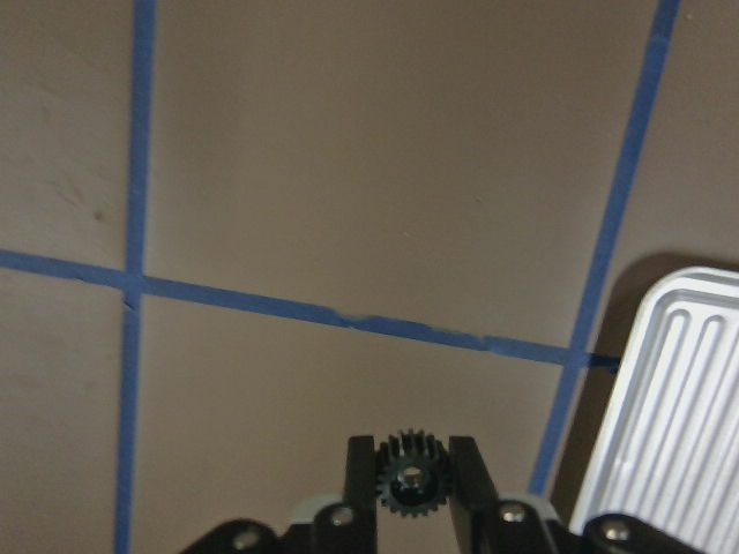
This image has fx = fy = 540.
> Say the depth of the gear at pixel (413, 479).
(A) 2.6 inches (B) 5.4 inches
(B)
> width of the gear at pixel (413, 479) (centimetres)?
1.8 centimetres
